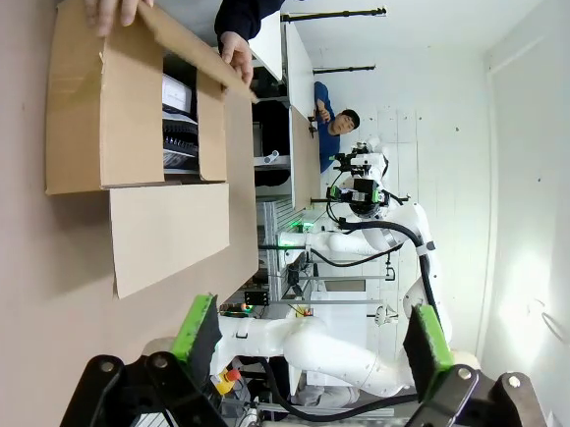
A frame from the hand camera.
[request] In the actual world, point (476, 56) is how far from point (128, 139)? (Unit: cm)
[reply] 364.4
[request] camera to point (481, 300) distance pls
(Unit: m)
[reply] 3.197
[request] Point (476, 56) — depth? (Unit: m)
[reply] 2.974
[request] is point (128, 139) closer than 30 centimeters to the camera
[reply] no
